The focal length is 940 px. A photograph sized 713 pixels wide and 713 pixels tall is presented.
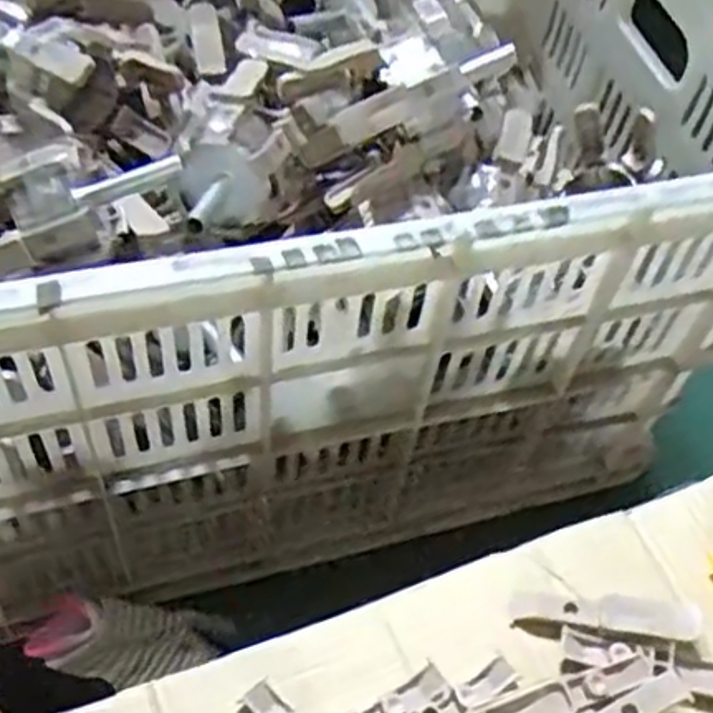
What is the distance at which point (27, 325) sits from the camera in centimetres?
47.7

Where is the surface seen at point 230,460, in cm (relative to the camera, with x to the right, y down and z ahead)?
(-8.9, 7.4, 65.8)

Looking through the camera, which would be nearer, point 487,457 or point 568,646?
point 568,646

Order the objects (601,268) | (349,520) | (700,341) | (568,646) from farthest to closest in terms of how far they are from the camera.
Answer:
(349,520) > (700,341) > (601,268) > (568,646)

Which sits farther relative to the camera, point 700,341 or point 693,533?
point 700,341

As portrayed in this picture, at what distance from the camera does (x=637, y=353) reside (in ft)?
2.35

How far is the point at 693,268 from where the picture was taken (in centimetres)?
64.7

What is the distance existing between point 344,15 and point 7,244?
321mm

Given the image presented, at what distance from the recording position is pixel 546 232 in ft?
1.77

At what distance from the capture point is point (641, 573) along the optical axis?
513 millimetres

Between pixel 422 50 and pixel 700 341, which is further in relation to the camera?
pixel 700 341

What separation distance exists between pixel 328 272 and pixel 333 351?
0.10 m

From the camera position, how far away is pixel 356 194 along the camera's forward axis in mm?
645

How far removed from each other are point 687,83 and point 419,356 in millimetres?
308

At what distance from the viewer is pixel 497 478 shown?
0.81 m

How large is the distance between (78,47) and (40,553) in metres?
0.36

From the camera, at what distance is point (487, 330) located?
0.63 metres

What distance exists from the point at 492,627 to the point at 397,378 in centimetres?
20.0

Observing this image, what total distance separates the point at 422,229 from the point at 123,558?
15.27 inches

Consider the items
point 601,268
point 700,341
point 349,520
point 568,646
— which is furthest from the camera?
point 349,520

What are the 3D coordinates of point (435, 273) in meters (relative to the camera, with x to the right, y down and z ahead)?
(0.046, -0.046, 0.549)

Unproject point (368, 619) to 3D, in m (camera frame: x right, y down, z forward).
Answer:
(0.006, 0.140, 0.487)

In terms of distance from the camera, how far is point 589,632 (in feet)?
1.62
